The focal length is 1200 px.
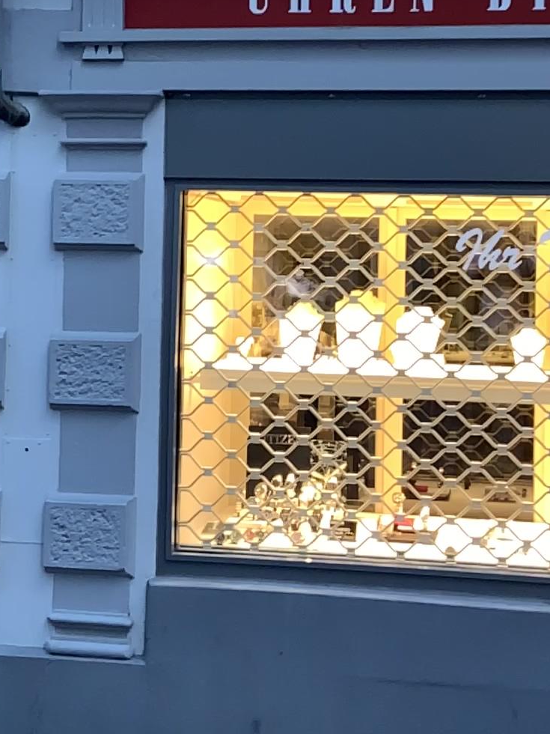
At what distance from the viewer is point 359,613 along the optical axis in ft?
13.1

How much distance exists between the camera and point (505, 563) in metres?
4.00

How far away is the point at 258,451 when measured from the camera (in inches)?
166

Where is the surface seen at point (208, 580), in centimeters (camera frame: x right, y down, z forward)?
(-22, 70, 409)

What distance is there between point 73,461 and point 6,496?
276 millimetres

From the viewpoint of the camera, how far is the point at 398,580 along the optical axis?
158 inches

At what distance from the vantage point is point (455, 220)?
3909 mm

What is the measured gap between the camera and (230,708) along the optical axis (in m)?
4.10

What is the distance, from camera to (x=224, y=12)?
390 centimetres

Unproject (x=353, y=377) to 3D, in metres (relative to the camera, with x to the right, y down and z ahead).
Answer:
(0.27, 0.04, 4.07)

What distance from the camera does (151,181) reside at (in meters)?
4.02

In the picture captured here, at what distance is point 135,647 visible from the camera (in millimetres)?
4143

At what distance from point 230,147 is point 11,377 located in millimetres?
1098

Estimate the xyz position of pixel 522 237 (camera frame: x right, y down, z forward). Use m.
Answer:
(0.81, -0.42, 3.89)
